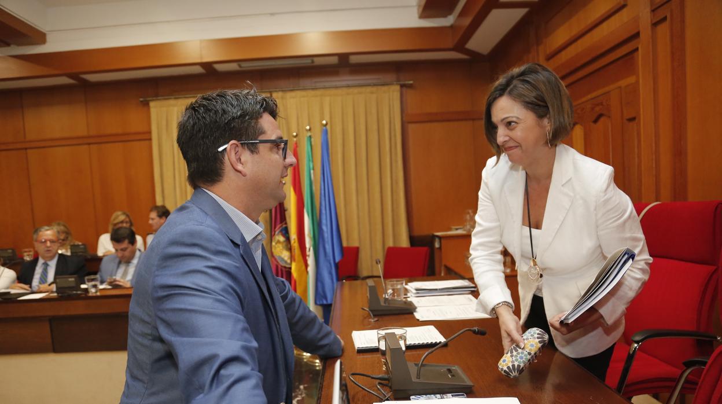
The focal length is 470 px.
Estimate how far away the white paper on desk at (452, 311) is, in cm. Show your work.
Opposite edges: (415, 317), (487, 314)
Physical size ≈ 29.7 cm
Apparent size = √((487 − 415)² + (317 − 314)²) = 72 px
Distance = focal length × physical size ÷ apparent size = 470 × 29.7 ÷ 72 = 193.9 cm
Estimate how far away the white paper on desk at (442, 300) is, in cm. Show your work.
Opposite edges: (412, 302), (476, 299)
Physical size ≈ 30.1 cm
Apparent size = √((476 − 412)² + (302 − 299)²) = 64 px
Distance = focal length × physical size ÷ apparent size = 470 × 30.1 ÷ 64 = 221.0 cm
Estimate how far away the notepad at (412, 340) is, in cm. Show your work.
Opposite edges: (352, 342), (442, 335)
Physical size ≈ 30.3 cm
Apparent size = √((442 − 352)² + (342 − 335)²) = 90 px
Distance = focal length × physical size ÷ apparent size = 470 × 30.3 ÷ 90 = 158.2 cm
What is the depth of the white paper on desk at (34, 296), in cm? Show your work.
Opposite edges: (19, 297), (46, 295)
Physical size ≈ 20.4 cm
Apparent size = √((46 − 19)² + (297 − 295)²) = 27 px
Distance = focal length × physical size ÷ apparent size = 470 × 20.4 ÷ 27 = 355.1 cm
